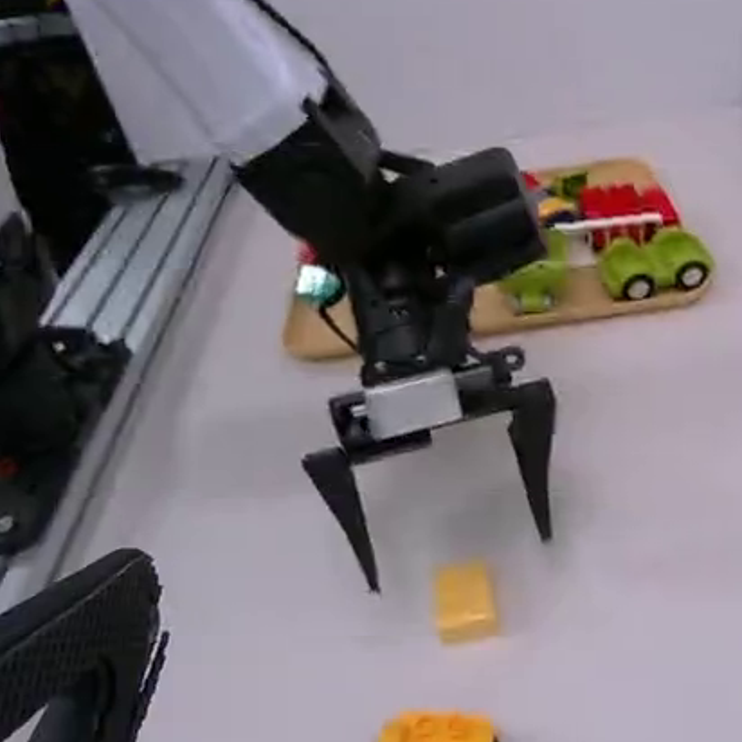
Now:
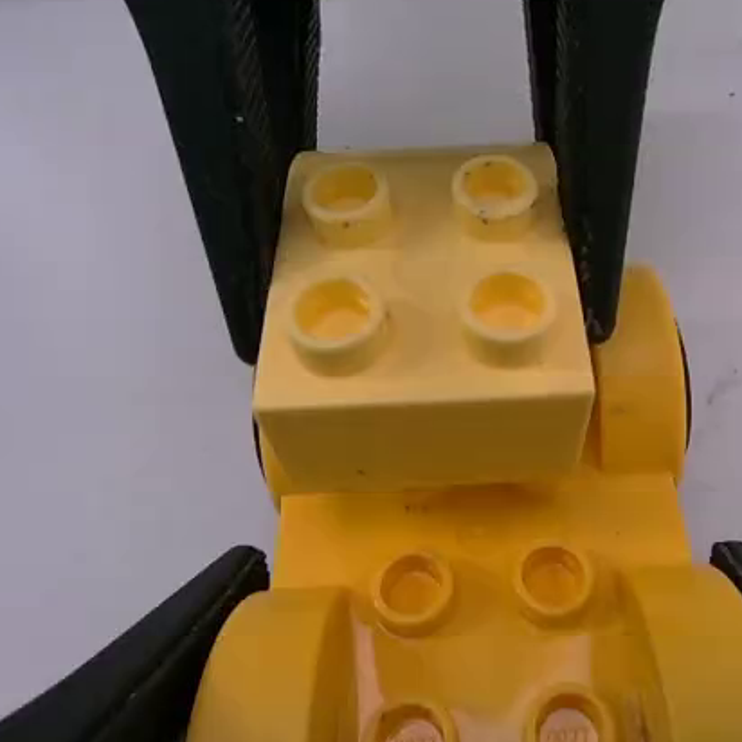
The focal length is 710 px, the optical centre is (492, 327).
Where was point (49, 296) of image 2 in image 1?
[301, 696]
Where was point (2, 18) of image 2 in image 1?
[265, 516]
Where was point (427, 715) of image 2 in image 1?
out of view
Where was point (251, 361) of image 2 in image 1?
on the gripper
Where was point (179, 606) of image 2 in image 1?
on the gripper
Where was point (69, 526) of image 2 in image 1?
out of view
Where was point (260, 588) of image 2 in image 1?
on the gripper
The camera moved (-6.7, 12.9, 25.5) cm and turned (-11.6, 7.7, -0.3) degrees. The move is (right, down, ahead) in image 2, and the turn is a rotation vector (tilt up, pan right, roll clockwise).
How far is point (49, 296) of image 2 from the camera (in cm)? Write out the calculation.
Match in image 1: (301, 696)
Lens distortion: small
Without the rotation = (301, 696) rotated by (11.6, -7.7, 0.3) degrees = (213, 539)
Parallax in y = 539 - 296 = 243 px
Pixels from centre = 539 - 327 = 212 px
Depth = (focal length * move down - pixels from centre * move ahead) / parallax = (710 * 12.9 - 212 * 25.5) / 243 = (9159 - 5406) / 243 = 3753 / 243 = 15.4 cm
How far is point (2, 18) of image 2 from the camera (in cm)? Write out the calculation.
Match in image 1: (265, 516)
Lens distortion: small
Without the rotation = (265, 516) rotated by (11.6, -7.7, 0.3) degrees = (163, 372)
Parallax in y = 372 - 18 = 354 px
Pixels from centre = 372 - 327 = 45 px
Depth = (focal length * move down - pixels from centre * move ahead) / parallax = (710 * 12.9 - 45 * 25.5) / 354 = (9159 - 1147.5) / 354 = 8011.5 / 354 = 22.6 cm
